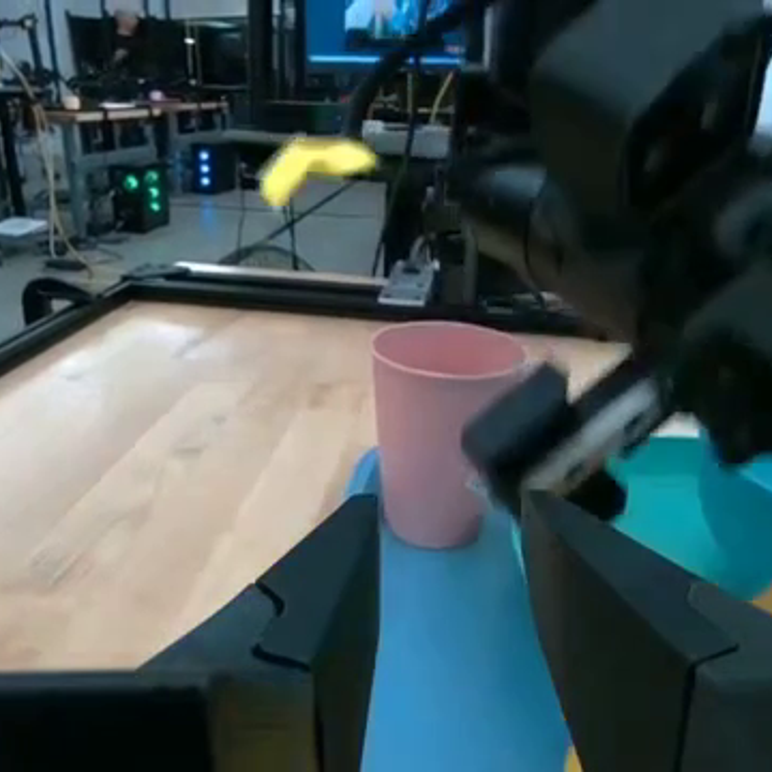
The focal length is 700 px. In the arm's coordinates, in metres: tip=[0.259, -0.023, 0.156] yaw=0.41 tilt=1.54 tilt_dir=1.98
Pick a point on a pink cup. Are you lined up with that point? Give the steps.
Pink cup: at (438, 429)
Going straight down, the gripper lands: below the picture
Offset right in the picture ≈ 0.024 m
Offset up in the picture ≈ 0.224 m
Picture right, in the arm's axes = (cos(yaw), sin(yaw)) = (cos(0.41), sin(0.41)) = (0.917, 0.399)
Picture up, in the arm's axes = (-sin(yaw), cos(yaw)) = (-0.399, 0.917)
Move = offset right · picture right + offset up · picture up = 0.024 · (0.917, 0.399) + 0.224 · (-0.399, 0.917) = (-0.067, 0.215) m
Target = tip + move = (0.259, -0.023) + (-0.067, 0.215) = (0.192, 0.192) m
Length of the move = √((-0.067)² + 0.215²) = 0.225 m
Lined up (within 0.02 m)? 0.225 ≥ 0.02, so no
